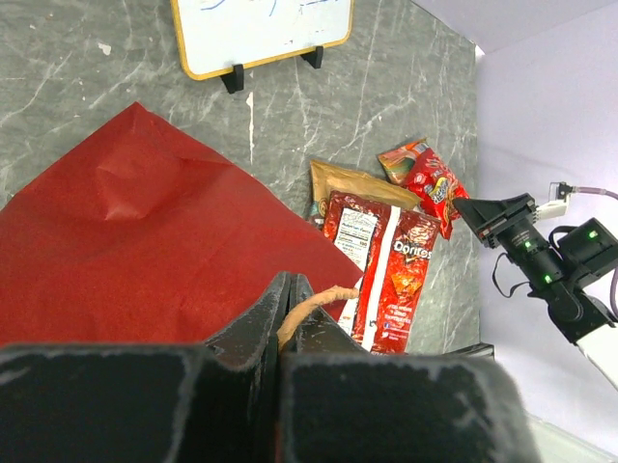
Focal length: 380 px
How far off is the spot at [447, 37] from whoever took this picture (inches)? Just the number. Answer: 32.1
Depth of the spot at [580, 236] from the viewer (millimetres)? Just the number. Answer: 537
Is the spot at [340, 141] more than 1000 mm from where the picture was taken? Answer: nope
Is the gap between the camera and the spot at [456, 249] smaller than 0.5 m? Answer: nope
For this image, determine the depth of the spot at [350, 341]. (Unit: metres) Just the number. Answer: 0.085
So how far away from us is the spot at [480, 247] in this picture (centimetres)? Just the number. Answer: 87.8
